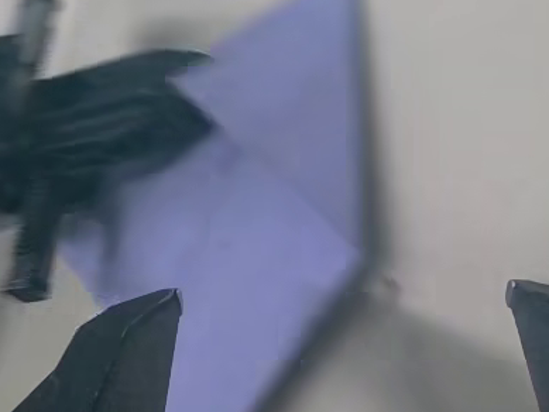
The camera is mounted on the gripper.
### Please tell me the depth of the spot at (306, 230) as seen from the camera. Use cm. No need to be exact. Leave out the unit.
14

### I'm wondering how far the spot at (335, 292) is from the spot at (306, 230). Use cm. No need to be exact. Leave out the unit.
2

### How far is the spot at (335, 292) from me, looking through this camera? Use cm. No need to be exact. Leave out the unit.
13

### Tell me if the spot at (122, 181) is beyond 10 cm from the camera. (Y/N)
Y

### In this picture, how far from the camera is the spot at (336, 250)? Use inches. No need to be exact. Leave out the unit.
5

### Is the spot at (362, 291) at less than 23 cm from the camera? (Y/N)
Y

